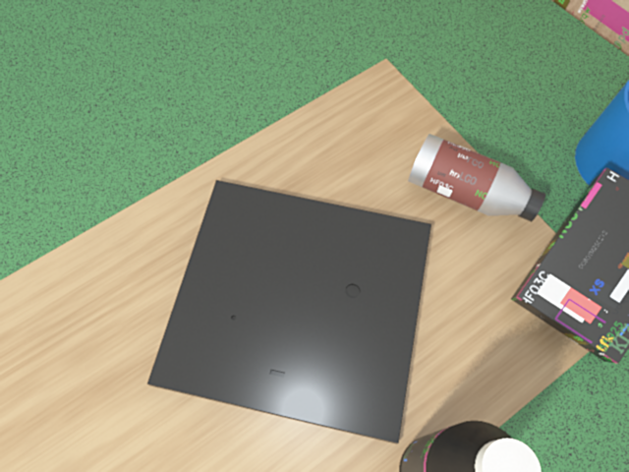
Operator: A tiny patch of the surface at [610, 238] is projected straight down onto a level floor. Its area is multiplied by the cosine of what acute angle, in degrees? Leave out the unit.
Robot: 17
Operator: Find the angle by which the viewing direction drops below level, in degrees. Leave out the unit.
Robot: 66
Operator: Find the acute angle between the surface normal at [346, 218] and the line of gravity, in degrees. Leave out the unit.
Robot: 0
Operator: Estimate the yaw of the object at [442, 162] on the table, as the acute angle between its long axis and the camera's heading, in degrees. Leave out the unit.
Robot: 65
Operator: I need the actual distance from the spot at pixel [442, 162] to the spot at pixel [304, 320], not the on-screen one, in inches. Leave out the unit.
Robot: 8
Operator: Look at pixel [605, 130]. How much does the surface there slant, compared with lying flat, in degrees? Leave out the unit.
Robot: 90
